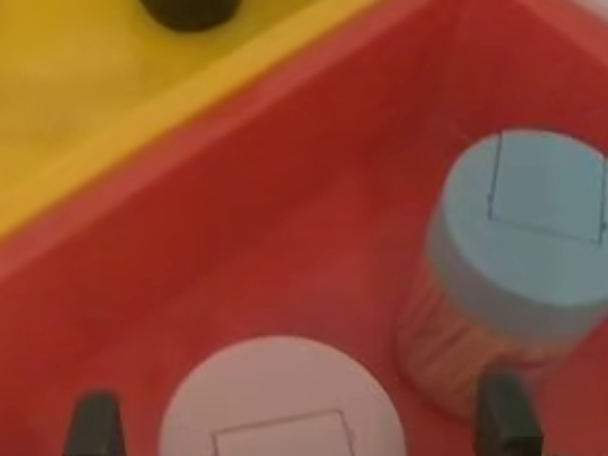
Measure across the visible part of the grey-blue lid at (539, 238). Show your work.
Physical size ≈ 5.0 cm
Endpoints: (503, 329), (578, 142)
Apparent size = √((578 − 503)² + (329 − 142)²) = 201 px
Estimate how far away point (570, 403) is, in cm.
25.4
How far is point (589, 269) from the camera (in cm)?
18.8
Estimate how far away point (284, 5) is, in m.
0.333
